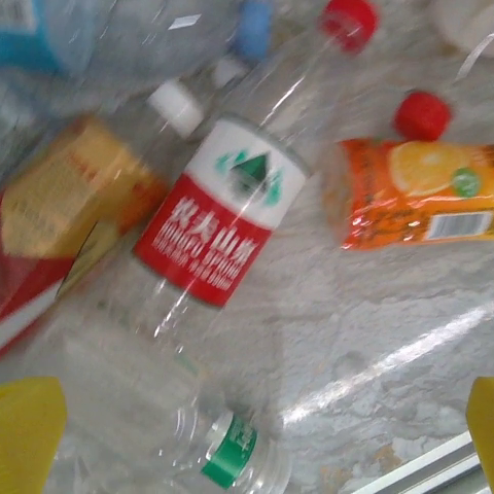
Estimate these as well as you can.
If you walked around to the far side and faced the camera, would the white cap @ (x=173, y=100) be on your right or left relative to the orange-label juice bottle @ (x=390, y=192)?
Right.
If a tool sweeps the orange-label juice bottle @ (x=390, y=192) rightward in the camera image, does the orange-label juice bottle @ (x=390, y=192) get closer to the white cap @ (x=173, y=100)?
No.
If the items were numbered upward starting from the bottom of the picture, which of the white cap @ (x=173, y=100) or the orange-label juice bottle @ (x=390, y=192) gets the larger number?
The white cap.
